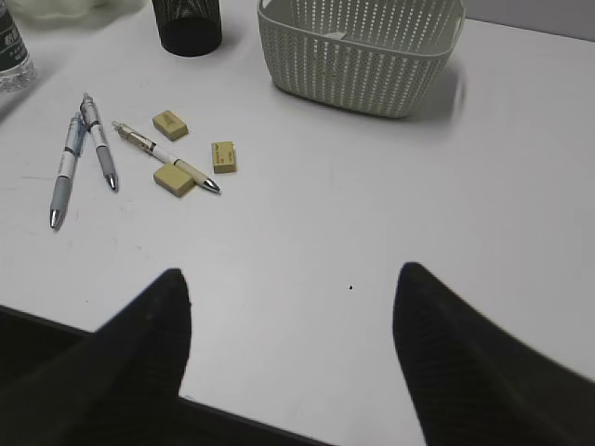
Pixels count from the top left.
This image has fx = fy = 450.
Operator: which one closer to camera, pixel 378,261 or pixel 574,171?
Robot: Pixel 378,261 is the nearer one.
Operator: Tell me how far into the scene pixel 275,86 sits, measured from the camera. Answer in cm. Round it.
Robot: Around 53 centimetres.
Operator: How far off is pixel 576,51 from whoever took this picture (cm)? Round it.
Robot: 60 centimetres.
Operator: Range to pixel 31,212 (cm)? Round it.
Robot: Looks like 41 centimetres.
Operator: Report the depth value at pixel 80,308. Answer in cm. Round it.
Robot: It's 36 centimetres away.
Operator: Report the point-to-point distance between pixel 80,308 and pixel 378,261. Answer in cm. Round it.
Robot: About 24 centimetres, straight-line.
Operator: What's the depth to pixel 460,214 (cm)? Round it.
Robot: That's 43 centimetres.
